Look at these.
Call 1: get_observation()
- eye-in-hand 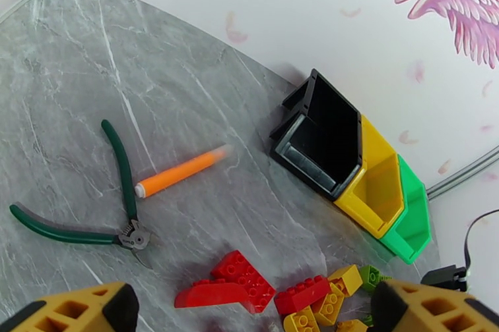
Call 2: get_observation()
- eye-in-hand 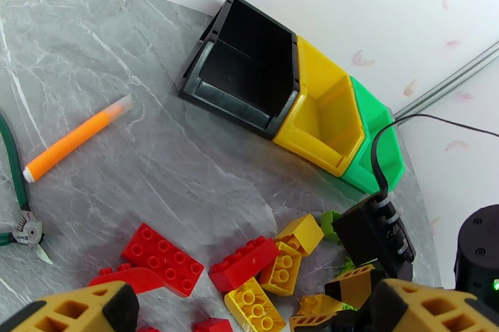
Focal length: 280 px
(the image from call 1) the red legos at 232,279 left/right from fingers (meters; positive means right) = -0.025
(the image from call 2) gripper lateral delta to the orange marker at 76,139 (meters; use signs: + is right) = -0.159
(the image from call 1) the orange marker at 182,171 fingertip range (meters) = 0.210
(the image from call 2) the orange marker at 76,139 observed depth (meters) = 0.203
